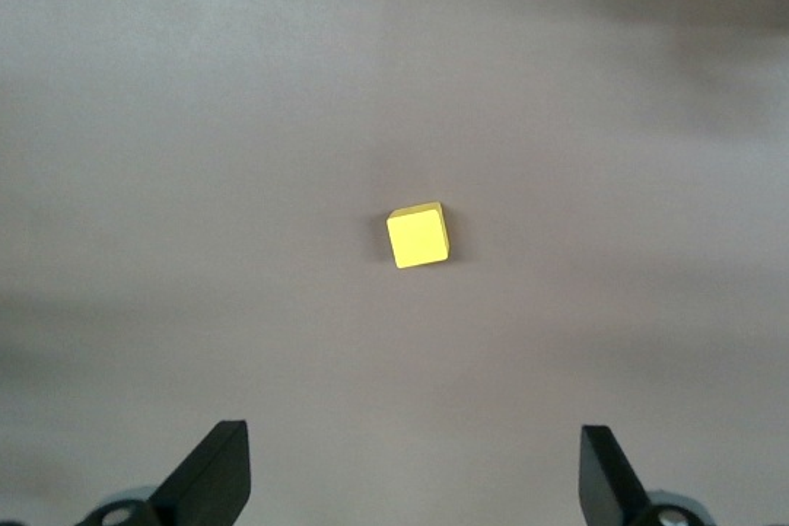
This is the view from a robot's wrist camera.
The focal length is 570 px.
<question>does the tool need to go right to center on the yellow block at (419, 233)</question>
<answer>no</answer>
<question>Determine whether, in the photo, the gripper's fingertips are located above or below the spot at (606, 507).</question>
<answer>above</answer>
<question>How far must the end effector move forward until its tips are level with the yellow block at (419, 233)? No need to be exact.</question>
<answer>around 0.37 metres</answer>
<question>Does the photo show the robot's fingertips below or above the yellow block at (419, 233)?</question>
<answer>below</answer>
